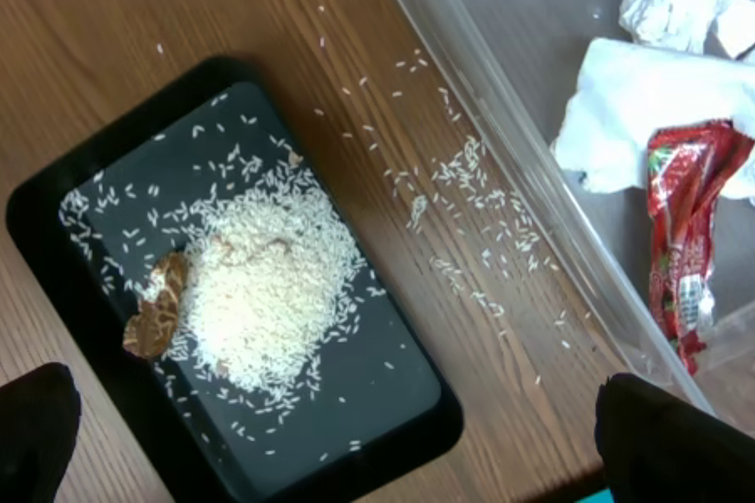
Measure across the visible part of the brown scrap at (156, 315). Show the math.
Actual size ≈ 6.8 cm
Opposite edges: (137, 354), (186, 257)
Size in pixels = √((186 - 137)² + (354 - 257)²) = 109 px
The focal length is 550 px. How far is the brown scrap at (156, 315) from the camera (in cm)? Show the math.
Distance = focal length · actual size / size in pixels = 550 · 6.8 / 109 = 34.3 cm
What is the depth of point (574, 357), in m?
0.348
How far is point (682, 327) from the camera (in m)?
0.304
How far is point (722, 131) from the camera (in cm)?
29.1
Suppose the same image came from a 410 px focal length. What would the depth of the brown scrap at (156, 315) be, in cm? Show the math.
Distance = focal length · actual size / size in pixels = 410 · 6.8 / 109 = 25.6 cm
